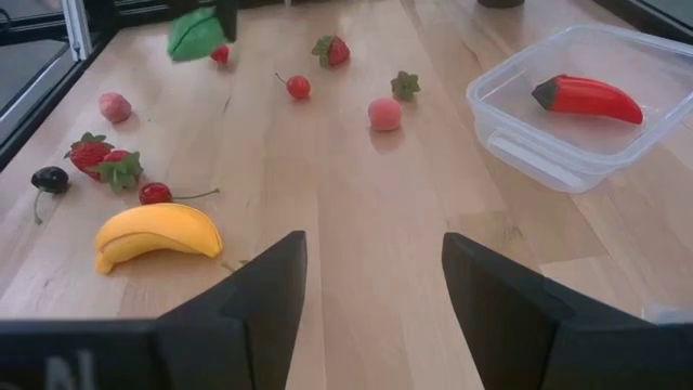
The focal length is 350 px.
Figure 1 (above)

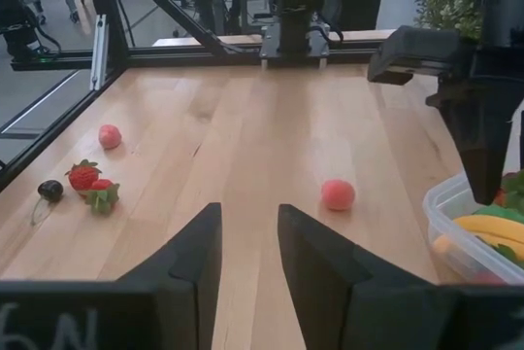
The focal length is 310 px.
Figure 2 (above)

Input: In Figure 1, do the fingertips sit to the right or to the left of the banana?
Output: Right.
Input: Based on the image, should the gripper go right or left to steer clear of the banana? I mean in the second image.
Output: Left.
